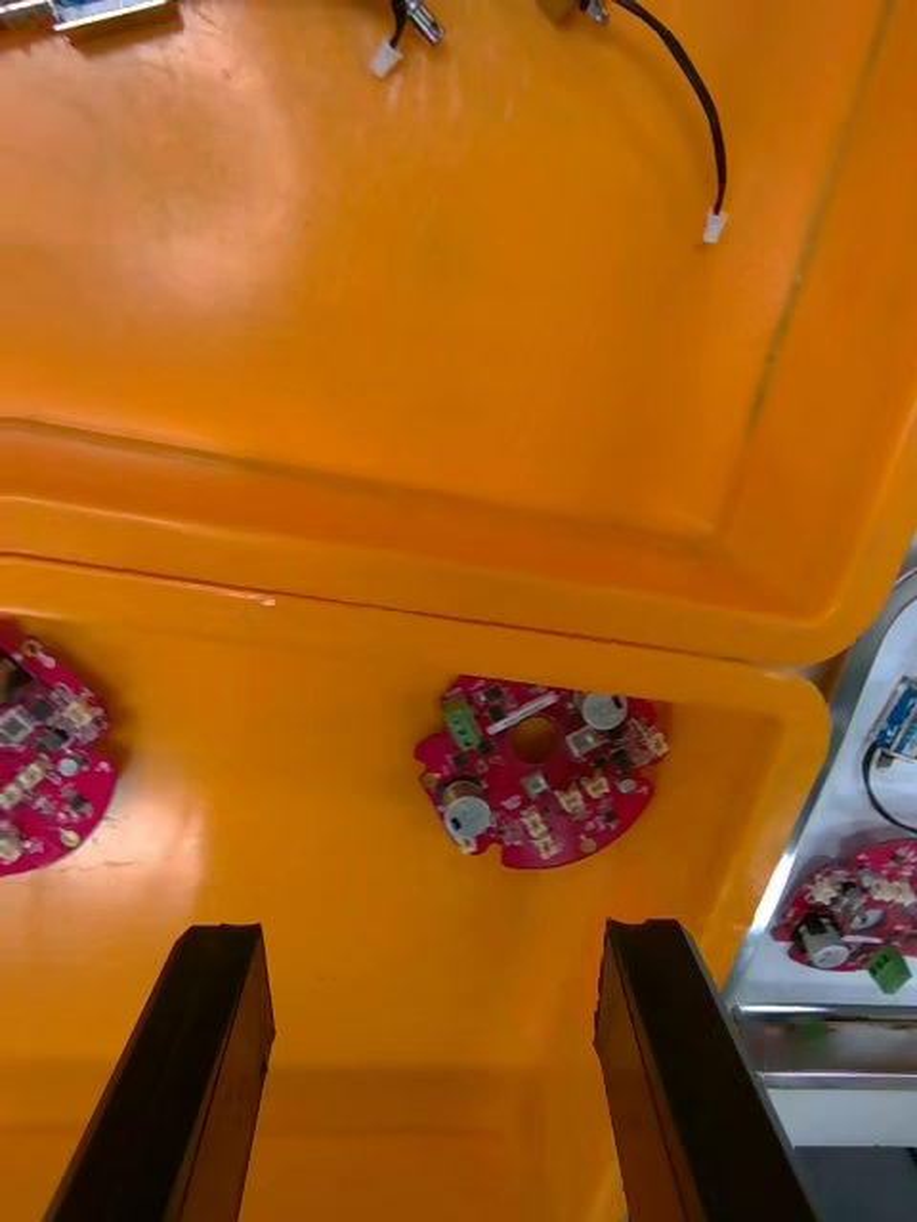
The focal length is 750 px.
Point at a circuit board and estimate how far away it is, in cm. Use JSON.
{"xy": [541, 772], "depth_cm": 28.6}
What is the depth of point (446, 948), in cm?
32.1
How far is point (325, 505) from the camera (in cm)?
22.5
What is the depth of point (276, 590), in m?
0.19
